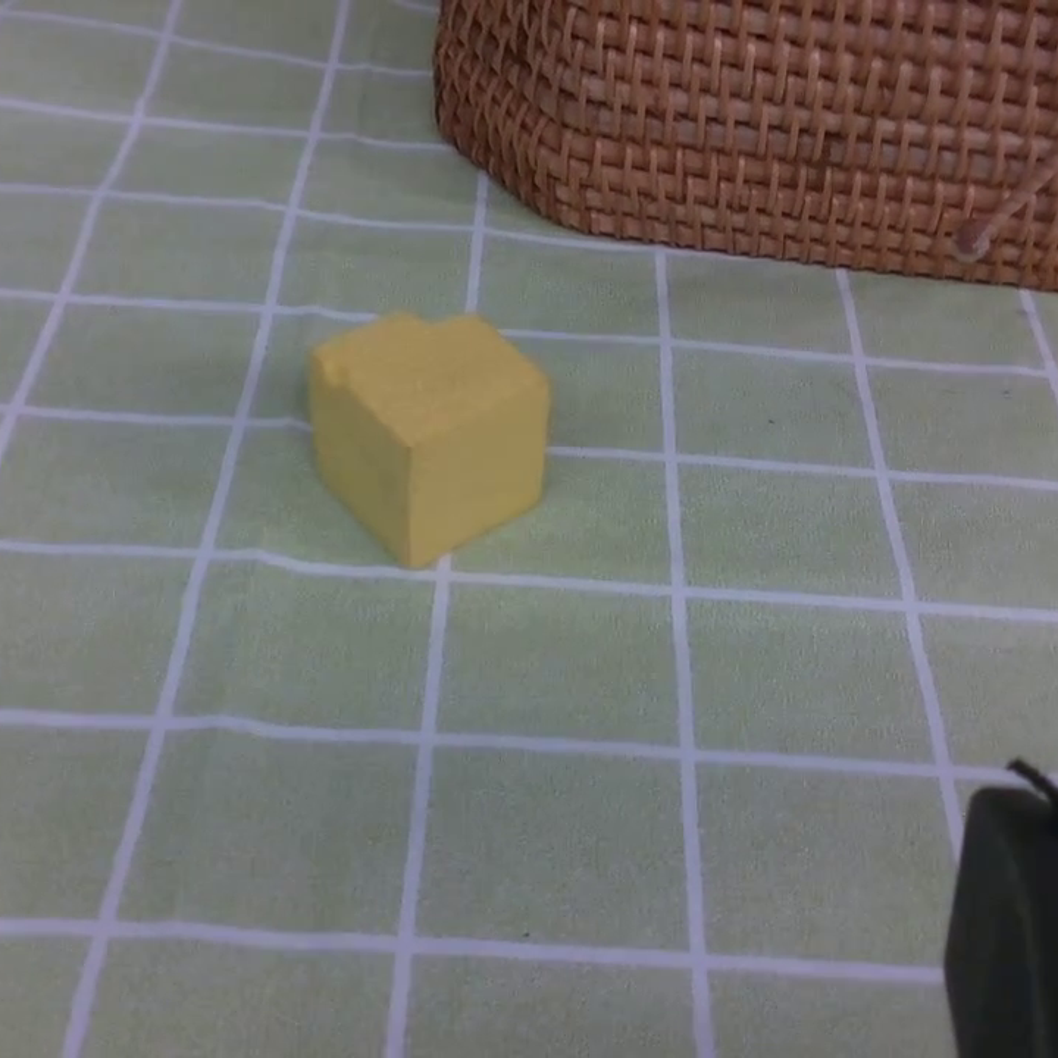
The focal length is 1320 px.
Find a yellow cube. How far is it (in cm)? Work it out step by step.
Pixel: (428, 434)
Edges: (376, 322), (490, 529)
Size in the image = √((490 - 376)² + (529 - 322)²) = 236 px
True size ≈ 4.7 cm
Depth = focal length · true size / size in the image = 1320 · 4.7 / 236 = 26.3 cm
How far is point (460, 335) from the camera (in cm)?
25.8
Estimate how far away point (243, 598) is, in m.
0.255
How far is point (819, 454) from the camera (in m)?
0.297
